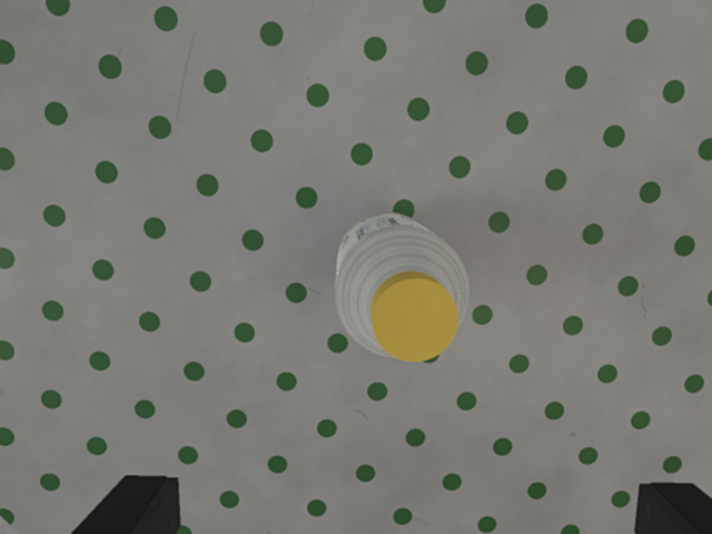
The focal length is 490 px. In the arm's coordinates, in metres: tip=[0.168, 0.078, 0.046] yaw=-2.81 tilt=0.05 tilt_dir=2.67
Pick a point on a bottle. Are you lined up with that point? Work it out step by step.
Bottle: at (399, 287)
Going straight down, the gripper lands at: (375, 339)
Offset right in the image ≈ 0.007 m
Offset up in the image ≈ 0.026 m
Image right, in the arm's axes = (cos(yaw), sin(yaw)) = (cos(-2.81), sin(-2.81)) = (-0.946, -0.326)
Image up, in the arm's axes = (-sin(yaw), cos(yaw)) = (0.326, -0.946)
Move = offset right × image right + offset up × image up = 0.007 × (-0.946, -0.326) + 0.026 × (0.326, -0.946) = (0.002, -0.027) m
Target = tip + move = (0.168, 0.078) + (0.002, -0.027) = (0.170, 0.051) m
Length of the move = √(0.002² + (-0.027)²) = 0.027 m
Lined up (within 0.02 m)? 0.027 ≥ 0.02, so no
